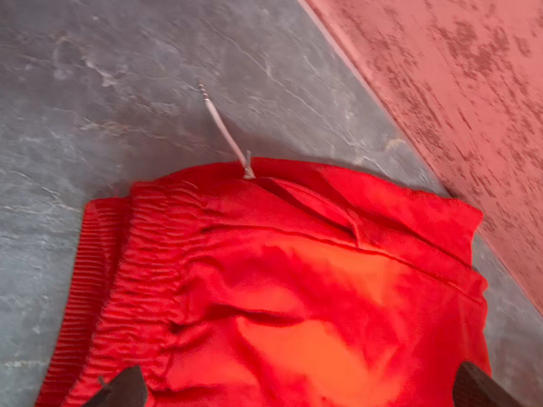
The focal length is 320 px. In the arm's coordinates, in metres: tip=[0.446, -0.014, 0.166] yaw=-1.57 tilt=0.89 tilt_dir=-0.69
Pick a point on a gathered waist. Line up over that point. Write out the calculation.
Gathered waist: at (125, 273)
Going straight down, the gripper lands at: (173, 327)
Offset right in the image ~ -0.028 m
Offset up in the image ~ 0.029 m
Image right, in the arm's axes = (cos(yaw), sin(yaw)) = (cos(-1.57), sin(-1.57)) = (0.001, -1.000)
Image up, in the arm's axes = (-sin(yaw), cos(yaw)) = (1.000, 0.001)
Move = offset right * image right + offset up * image up = -0.028 * (0.001, -1.000) + 0.029 * (1.000, 0.001) = (0.029, 0.028) m
Target = tip + move = (0.446, -0.014) + (0.029, 0.028) = (0.475, 0.014) m
Distance to move = sqrt(0.029**2 + 0.028**2) = 0.040 m
Lined up before moving (within 0.02 m)? 0.040 >= 0.02, so no
